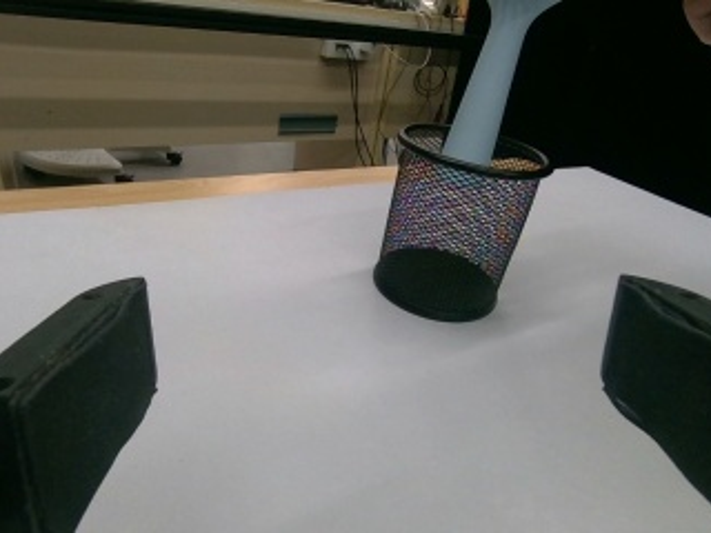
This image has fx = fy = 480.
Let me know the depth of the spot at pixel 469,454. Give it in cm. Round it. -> 21
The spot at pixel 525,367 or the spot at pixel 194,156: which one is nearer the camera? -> spot at pixel 525,367
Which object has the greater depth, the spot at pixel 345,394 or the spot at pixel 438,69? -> spot at pixel 438,69
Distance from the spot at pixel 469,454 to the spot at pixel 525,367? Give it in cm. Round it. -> 8
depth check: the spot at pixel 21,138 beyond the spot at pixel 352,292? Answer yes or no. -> yes
